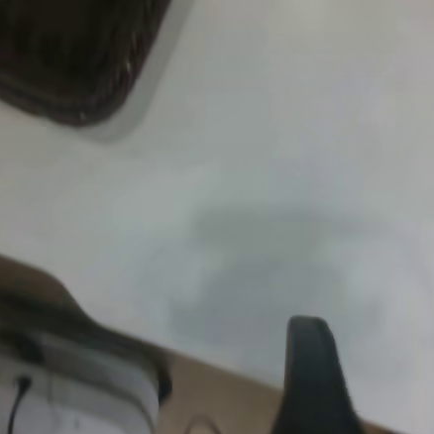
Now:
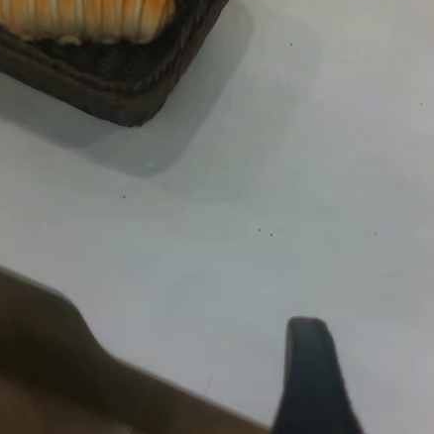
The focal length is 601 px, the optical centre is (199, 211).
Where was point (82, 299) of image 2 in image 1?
[60, 274]
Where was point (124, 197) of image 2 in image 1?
[88, 169]
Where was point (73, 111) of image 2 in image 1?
hidden
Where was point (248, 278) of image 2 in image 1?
[212, 246]
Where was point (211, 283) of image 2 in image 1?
[178, 253]
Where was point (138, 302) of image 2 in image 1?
[112, 274]
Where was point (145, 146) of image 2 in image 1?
hidden
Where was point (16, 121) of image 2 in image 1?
out of view
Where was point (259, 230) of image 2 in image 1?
[222, 197]
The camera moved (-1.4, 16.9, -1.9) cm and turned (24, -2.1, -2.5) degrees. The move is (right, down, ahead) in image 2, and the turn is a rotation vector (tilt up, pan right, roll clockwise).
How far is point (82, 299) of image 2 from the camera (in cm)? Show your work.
Match in image 1: (60, 274)
Lens distortion: small
Corrected for the turn = (60, 274) rotated by (-24, 2.1, 2.5) degrees = (56, 549)
Disparity in y = 549 - 299 = 250 px
Pixels from centre = 549 - 211 = 338 px
Depth = (focal length × move down - pixels from centre × move ahead) / disparity = (601 × 16.9 - 338 × (-1.9)) / 250 = (10156.9 - (-642.2)) / 250 = 10799.1 / 250 = 43.2 cm
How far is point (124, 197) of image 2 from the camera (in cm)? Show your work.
Match in image 1: (88, 169)
Lens distortion: small
Corrected for the turn = (88, 169) rotated by (-24, 2.1, 2.5) degrees = (101, 424)
Disparity in y = 424 - 197 = 227 px
Pixels from centre = 424 - 211 = 213 px
Depth = (focal length × move down - pixels from centre × move ahead) / disparity = (601 × 16.9 - 213 × (-1.9)) / 227 = (10156.9 - (-404.7)) / 227 = 10561.6 / 227 = 46.5 cm
